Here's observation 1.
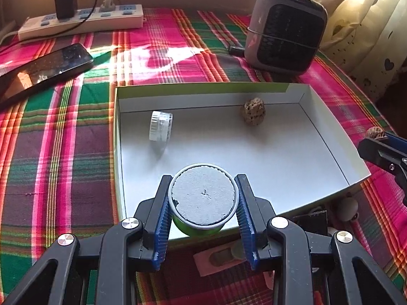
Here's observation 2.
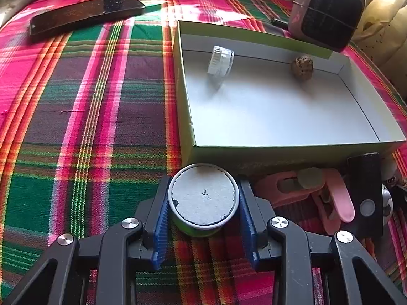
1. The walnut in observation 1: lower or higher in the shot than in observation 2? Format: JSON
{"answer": "lower"}
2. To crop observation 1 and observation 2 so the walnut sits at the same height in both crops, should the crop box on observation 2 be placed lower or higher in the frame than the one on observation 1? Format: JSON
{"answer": "higher"}
